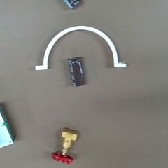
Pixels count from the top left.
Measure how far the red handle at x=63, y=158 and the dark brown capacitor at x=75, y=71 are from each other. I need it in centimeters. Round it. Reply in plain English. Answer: About 20cm, straight-line.
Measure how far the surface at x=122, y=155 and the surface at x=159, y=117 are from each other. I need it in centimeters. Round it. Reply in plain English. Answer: About 13cm, straight-line.
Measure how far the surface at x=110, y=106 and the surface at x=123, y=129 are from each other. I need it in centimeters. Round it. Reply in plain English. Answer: About 6cm, straight-line.
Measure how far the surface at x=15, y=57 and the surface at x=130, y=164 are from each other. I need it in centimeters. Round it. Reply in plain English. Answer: About 37cm, straight-line.
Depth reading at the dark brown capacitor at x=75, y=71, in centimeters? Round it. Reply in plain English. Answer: The camera is 60cm from the dark brown capacitor at x=75, y=71.
